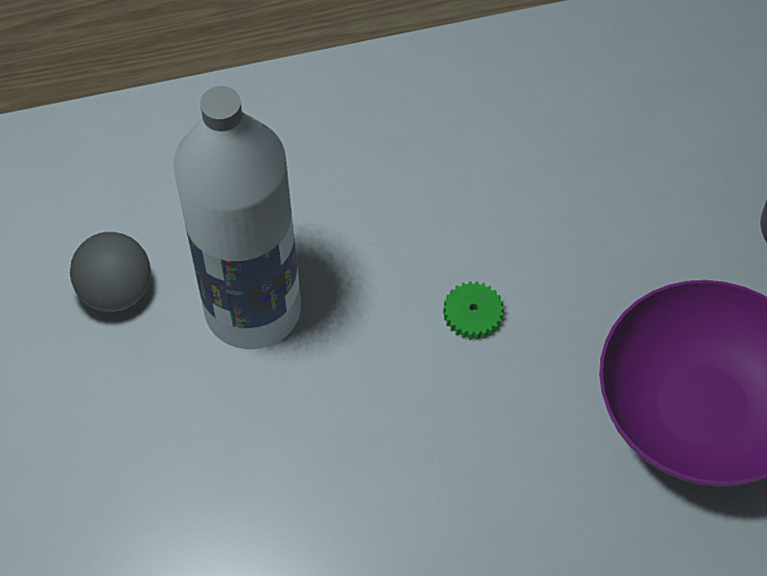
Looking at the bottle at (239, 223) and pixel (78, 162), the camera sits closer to the bottle at (239, 223).
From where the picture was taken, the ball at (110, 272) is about 141 cm away.
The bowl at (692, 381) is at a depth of 142 cm.
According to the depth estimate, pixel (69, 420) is 141 cm from the camera.
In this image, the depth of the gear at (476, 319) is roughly 145 cm.
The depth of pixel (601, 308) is 146 cm.
